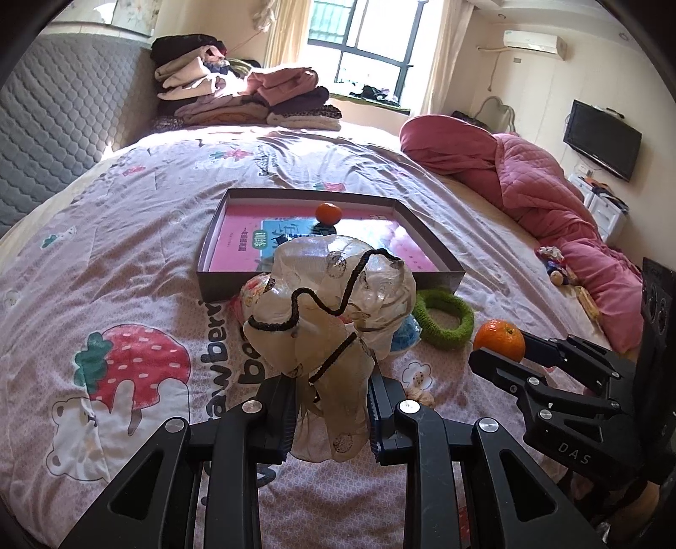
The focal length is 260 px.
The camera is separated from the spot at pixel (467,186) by 82.6cm.
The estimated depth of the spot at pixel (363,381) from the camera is 9.6cm.
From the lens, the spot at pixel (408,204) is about 53.2cm away.
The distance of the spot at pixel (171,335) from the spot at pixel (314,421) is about 16.2cm.
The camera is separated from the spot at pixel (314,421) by 9.9cm.
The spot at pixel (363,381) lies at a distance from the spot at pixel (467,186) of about 97.3cm.
